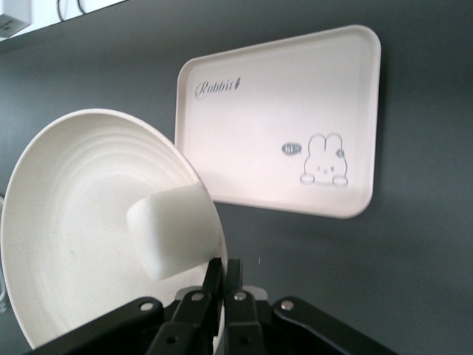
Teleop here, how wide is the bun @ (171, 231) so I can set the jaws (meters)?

0.04 m

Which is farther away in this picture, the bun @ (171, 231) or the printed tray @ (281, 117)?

the printed tray

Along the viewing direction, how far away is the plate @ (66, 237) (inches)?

8 in

